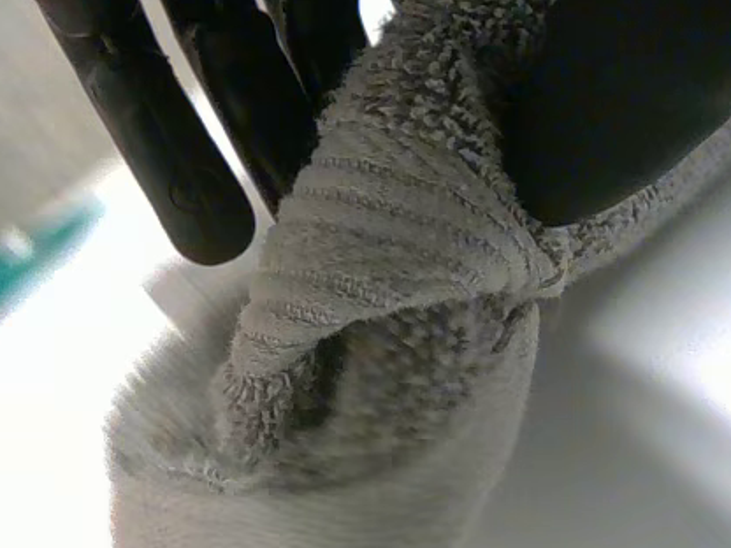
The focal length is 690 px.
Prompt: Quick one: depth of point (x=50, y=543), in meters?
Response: 0.258

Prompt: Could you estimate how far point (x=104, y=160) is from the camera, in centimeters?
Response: 68.4

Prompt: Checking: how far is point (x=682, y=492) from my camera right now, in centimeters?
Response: 14.1

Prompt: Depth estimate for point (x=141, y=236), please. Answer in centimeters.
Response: 44.4

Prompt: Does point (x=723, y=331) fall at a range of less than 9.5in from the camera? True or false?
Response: True.

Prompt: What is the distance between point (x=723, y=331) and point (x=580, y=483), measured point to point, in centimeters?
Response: 5.0

